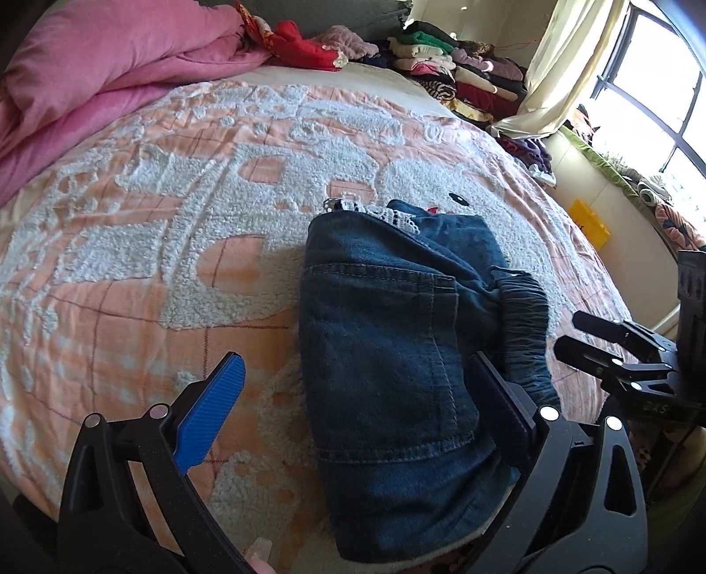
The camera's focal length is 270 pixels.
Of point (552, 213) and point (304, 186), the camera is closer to point (304, 186).
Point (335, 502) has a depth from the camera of 9.0 cm.
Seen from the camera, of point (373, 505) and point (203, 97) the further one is point (203, 97).
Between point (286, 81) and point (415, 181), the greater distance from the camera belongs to point (286, 81).
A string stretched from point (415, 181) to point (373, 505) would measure 32.0 cm.
